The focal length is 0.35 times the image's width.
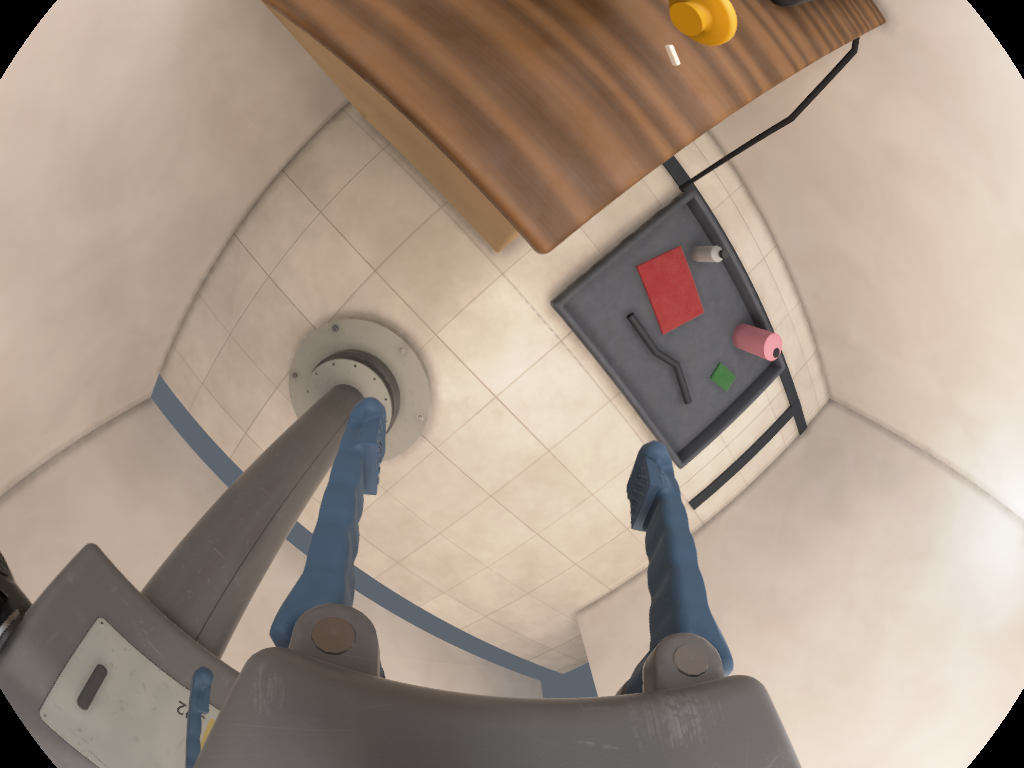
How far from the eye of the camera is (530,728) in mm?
36

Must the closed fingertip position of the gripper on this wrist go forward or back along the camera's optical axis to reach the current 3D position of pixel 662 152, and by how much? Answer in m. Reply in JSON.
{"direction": "forward", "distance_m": 0.079}

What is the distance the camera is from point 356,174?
0.973 meters

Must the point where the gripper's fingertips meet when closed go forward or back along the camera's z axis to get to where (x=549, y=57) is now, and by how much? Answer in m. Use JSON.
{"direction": "forward", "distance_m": 0.044}

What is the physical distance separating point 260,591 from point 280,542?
1.049 m

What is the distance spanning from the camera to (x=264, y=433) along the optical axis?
1.228 meters

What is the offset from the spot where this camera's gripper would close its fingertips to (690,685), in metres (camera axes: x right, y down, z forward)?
(0.034, 0.025, -0.129)

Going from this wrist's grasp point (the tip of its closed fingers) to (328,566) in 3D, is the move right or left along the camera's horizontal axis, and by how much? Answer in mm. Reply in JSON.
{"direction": "left", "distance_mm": 45}

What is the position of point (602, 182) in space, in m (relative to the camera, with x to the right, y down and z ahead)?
(0.075, -0.168, 0.260)

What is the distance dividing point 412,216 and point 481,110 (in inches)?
36.11

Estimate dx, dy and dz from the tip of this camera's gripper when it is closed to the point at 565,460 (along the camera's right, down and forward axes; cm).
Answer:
(20.8, 26.5, 119.0)

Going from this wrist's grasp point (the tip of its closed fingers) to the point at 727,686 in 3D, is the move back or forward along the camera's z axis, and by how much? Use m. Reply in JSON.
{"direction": "back", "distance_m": 0.133}

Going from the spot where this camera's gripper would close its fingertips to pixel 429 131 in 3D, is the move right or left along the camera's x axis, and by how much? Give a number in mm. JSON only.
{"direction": "left", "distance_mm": 67}

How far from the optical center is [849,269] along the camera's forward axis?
0.828m

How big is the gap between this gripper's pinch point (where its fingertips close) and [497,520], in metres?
1.371

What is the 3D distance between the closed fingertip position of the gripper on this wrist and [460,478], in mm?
1241

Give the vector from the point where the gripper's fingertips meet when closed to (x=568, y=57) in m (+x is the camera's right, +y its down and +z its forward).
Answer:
(0.049, -0.317, 0.045)

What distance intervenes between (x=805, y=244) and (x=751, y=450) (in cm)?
96.6

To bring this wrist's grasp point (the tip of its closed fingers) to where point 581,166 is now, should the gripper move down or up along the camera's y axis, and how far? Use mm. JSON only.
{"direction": "up", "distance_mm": 211}

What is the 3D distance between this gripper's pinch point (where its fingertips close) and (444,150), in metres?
0.242
